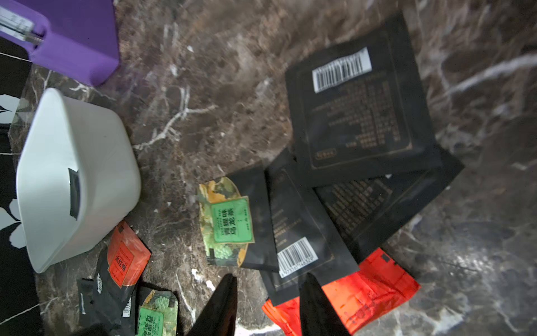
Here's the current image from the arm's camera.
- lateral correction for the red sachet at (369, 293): right
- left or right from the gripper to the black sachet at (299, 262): right
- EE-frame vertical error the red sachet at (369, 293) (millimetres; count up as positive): -29
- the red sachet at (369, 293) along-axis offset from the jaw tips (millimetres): 13
